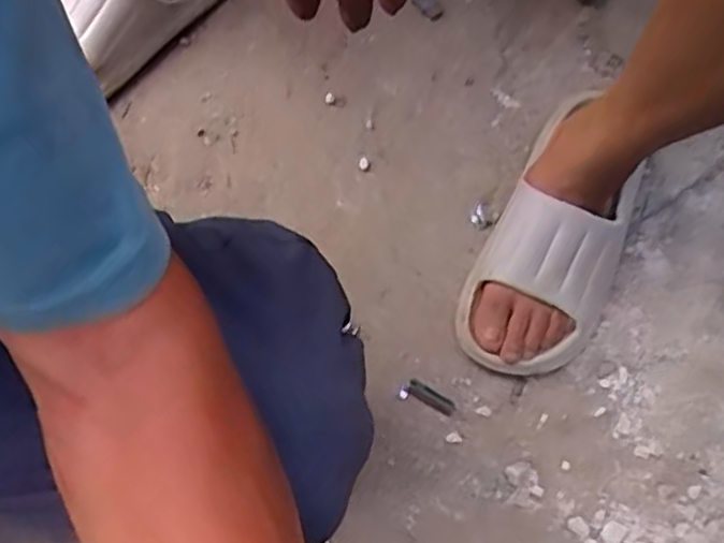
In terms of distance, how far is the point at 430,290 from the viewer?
699mm

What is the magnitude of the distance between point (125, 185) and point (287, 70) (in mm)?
534

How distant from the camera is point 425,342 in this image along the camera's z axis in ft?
2.256

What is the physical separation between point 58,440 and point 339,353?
15.9cm

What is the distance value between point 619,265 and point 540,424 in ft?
0.540

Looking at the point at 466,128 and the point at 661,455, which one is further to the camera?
the point at 466,128

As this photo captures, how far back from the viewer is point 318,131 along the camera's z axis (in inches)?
30.55

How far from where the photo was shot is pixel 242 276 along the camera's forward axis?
400 millimetres

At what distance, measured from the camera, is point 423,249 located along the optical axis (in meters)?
0.721

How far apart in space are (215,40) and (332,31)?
0.130 metres

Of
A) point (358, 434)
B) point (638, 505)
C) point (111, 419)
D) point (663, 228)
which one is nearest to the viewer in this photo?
point (111, 419)

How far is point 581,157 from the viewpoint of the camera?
25.13 inches

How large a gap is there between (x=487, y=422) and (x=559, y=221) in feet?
0.635

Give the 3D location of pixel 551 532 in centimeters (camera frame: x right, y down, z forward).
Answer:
(16.4, 22.6, 63.8)

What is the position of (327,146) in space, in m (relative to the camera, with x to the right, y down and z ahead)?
(-0.037, -0.131, 0.772)

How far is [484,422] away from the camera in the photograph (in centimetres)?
66.9

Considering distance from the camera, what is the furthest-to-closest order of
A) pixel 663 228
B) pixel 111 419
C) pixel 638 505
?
pixel 663 228, pixel 638 505, pixel 111 419

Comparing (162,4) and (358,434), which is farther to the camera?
(162,4)

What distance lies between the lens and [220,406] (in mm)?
298

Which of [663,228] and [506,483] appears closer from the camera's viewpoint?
[506,483]

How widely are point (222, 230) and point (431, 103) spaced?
1.428 ft

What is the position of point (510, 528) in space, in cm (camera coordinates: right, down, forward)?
(12.9, 22.4, 64.1)

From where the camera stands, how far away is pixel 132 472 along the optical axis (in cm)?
29.2
